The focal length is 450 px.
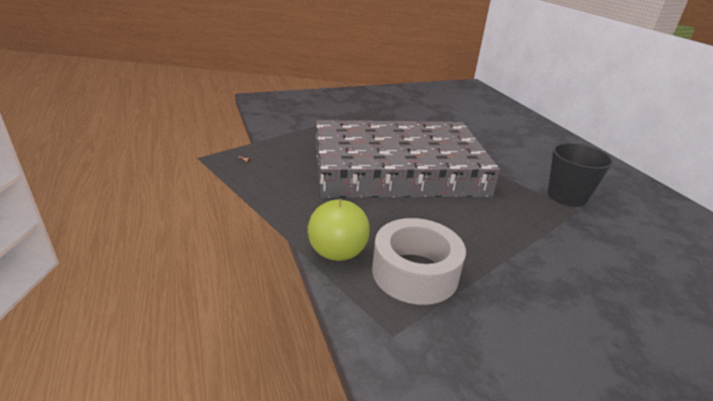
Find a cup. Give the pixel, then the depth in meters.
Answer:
[576,177], 0.717 meters

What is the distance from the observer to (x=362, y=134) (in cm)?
81.5

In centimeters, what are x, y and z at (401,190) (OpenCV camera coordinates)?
(7.3, -1.6, 73.5)

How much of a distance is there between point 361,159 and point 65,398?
3.203 ft

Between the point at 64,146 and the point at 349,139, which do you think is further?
the point at 64,146

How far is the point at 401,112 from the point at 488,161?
36.3 cm

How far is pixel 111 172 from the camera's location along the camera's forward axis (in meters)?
1.991

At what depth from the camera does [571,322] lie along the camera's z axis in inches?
20.96

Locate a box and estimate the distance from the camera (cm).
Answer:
(402, 159), 74.0 cm

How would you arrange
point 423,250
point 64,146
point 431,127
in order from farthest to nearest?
point 64,146, point 431,127, point 423,250

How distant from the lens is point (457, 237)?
0.578 meters

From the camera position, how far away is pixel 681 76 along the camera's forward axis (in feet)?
2.588

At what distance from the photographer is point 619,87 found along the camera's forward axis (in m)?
0.903

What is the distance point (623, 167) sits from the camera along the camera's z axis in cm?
89.1

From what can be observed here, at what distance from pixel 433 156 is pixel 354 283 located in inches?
11.75

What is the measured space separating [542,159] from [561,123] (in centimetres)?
21.4

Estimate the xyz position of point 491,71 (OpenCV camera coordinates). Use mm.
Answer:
(378, -361, 1264)

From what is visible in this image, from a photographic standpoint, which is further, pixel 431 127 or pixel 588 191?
pixel 431 127

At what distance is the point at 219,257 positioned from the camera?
155.7 cm
